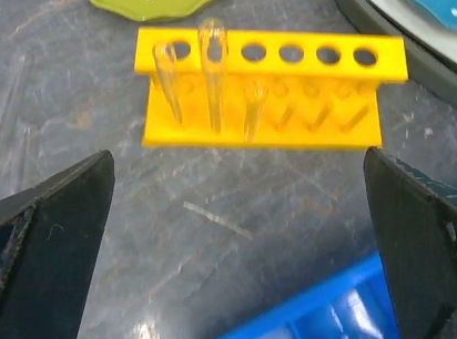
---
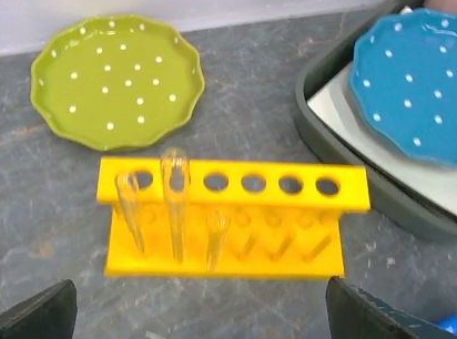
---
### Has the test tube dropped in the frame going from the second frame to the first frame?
no

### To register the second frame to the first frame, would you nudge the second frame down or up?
up

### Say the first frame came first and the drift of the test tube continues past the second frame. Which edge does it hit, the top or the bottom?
the bottom

